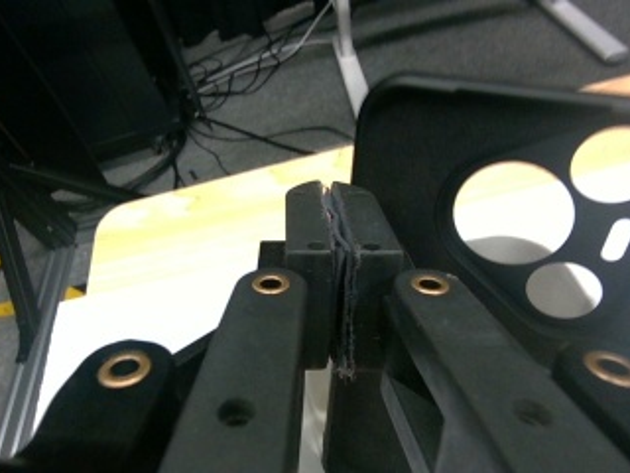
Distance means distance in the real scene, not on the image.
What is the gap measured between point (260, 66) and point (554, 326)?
1.726 metres

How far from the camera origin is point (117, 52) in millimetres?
1130

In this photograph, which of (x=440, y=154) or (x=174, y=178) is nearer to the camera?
(x=440, y=154)

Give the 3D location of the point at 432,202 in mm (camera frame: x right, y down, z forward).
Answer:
(32, -9, 118)

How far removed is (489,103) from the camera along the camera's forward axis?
0.324 feet

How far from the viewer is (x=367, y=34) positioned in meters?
1.631

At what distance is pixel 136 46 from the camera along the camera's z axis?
1.146 m

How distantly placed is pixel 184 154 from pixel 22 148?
487 millimetres

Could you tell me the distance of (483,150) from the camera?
0.106 m

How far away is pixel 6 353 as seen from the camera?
102.2cm

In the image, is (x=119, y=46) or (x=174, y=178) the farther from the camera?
(x=174, y=178)

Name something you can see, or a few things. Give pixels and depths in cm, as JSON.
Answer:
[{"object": "case", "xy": [510, 198], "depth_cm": 26.8}]

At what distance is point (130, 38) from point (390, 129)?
48.63 inches

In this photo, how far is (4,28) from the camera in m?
0.842

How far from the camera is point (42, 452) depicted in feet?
0.155

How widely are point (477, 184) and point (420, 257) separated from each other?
186 mm

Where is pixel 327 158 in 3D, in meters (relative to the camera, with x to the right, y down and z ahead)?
(0.010, -0.062, 0.342)

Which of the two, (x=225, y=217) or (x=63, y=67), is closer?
(x=225, y=217)
